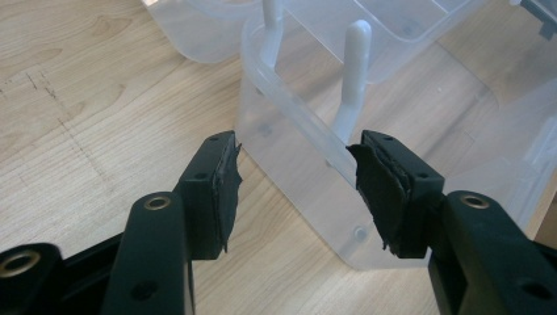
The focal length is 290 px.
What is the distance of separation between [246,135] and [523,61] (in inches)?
16.93

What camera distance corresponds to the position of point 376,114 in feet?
0.969

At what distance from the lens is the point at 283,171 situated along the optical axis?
239 millimetres

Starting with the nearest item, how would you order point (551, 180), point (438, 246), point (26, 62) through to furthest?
point (438, 246) < point (26, 62) < point (551, 180)

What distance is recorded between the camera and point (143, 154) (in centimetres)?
22.3

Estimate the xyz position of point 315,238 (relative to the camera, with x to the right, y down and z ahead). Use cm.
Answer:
(3.0, 6.4, 22.8)

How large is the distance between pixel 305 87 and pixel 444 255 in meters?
0.235

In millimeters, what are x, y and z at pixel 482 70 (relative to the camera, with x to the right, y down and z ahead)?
(269, -115, 372)

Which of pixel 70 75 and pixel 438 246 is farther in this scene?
pixel 70 75

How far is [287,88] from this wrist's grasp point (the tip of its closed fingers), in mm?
54

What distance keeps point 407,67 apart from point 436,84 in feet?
0.131

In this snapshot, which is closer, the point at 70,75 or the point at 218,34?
the point at 70,75

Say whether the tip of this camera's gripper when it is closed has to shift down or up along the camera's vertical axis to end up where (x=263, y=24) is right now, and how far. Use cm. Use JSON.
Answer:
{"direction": "up", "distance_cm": 6.8}

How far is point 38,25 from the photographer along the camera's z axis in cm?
24.6

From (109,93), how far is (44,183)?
0.276 feet

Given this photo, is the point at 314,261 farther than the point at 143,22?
No

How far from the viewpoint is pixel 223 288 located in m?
0.198

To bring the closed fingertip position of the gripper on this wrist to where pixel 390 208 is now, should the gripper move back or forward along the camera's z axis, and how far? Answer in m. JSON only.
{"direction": "back", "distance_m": 0.021}

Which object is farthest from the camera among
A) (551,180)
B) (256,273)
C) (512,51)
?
(512,51)

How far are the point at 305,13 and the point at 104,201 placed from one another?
183mm

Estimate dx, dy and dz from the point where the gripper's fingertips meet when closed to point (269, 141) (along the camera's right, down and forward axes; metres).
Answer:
(-0.011, -0.008, 0.117)

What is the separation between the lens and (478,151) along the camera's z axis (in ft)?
1.019

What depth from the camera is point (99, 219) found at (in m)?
0.198

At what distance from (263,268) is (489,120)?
1.036ft

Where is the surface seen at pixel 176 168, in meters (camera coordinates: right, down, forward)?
(-0.080, 0.009, 0.225)

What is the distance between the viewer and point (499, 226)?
6.3 centimetres

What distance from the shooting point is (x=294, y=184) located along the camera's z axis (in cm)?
23.9
